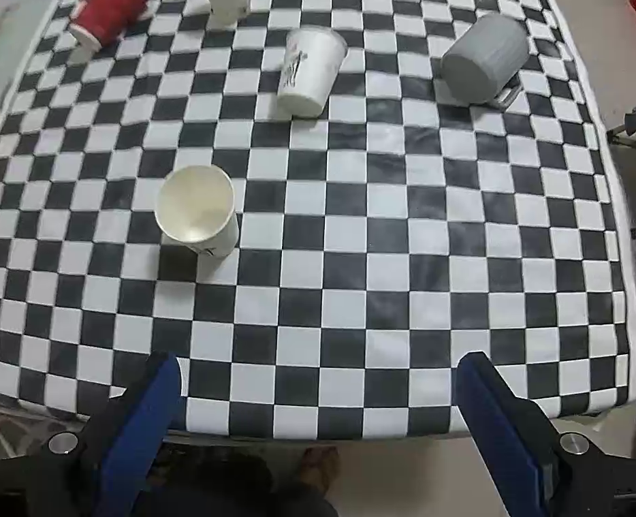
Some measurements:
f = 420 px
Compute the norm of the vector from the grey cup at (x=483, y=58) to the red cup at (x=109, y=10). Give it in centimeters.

around 51.2 centimeters

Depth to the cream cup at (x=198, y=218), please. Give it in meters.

around 0.375 meters

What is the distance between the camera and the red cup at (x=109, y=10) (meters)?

around 0.476 meters

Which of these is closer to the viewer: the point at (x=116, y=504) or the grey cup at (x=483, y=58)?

the point at (x=116, y=504)

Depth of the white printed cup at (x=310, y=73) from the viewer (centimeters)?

around 43.5 centimeters

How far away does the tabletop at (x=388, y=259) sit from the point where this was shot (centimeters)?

around 43.9 centimeters

